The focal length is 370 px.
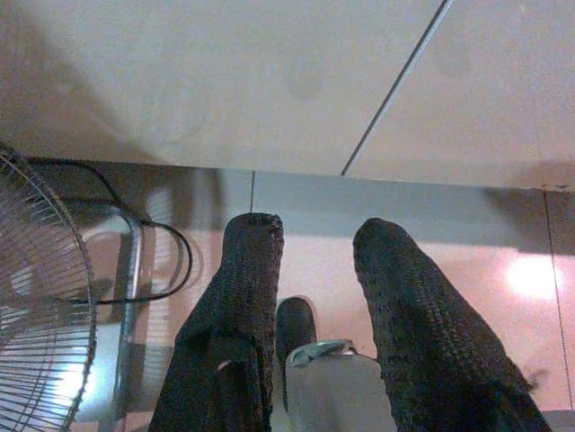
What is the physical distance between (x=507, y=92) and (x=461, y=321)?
0.348 m

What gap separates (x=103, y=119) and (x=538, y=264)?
0.769 metres

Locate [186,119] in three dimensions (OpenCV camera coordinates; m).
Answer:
(-0.121, -0.116, 0.425)

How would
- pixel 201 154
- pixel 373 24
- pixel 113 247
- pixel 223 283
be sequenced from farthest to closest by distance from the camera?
pixel 113 247, pixel 201 154, pixel 373 24, pixel 223 283

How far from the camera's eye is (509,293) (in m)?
0.676

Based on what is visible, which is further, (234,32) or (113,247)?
(113,247)

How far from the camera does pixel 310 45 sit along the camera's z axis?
28.9cm

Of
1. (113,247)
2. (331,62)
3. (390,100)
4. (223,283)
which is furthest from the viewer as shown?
(113,247)

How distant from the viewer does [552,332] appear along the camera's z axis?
66.8cm

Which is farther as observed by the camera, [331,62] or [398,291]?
[331,62]

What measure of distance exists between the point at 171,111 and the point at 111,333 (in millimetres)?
403

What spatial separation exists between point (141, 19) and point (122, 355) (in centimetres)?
52.0

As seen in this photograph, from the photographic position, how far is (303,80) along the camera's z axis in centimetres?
33.8

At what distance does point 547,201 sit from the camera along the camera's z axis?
0.708 meters

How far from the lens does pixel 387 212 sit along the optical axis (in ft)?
2.206

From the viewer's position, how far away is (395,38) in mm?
276

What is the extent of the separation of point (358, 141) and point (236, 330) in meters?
0.422

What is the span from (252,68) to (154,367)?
20.31 inches

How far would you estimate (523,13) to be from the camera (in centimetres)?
24.6

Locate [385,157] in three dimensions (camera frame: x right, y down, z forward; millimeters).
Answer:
(131, -84, 496)

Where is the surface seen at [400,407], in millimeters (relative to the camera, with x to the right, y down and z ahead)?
(21, 36, 69)

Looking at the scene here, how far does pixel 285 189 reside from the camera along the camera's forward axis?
0.671 meters

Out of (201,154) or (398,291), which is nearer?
(398,291)
